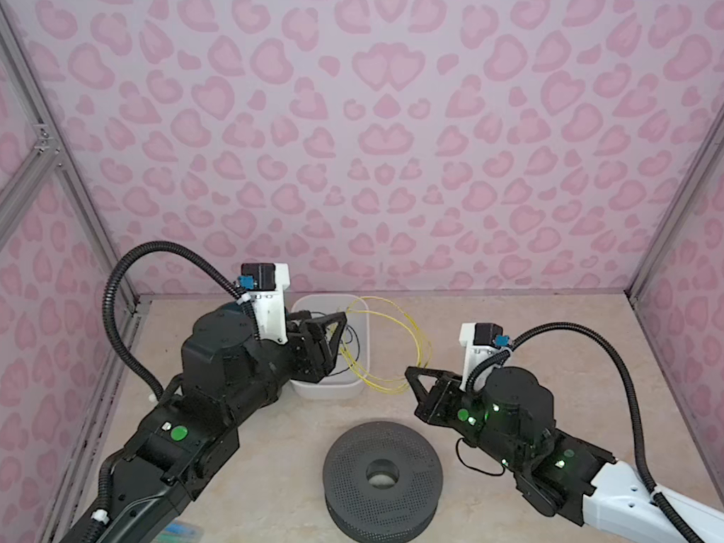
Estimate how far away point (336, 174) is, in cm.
103.4
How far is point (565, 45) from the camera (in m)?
0.867
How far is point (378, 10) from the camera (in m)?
0.831
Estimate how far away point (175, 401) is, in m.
0.536
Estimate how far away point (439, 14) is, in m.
0.834
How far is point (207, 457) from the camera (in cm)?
49.0
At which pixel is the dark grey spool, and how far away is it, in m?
(399, 514), 0.833 m
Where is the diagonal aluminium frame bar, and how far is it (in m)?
(15, 186), 0.847 m
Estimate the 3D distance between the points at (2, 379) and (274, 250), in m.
0.569
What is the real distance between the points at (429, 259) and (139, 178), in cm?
62.6
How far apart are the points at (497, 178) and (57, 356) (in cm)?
91.2
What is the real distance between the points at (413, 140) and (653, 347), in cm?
71.1
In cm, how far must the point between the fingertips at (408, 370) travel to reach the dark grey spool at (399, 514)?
24.3
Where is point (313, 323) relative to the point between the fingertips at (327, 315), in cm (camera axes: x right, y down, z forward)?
-1.0, 1.3, -8.9
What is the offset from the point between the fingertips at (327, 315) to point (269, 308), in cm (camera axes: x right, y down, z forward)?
-6.0, -0.4, -9.1
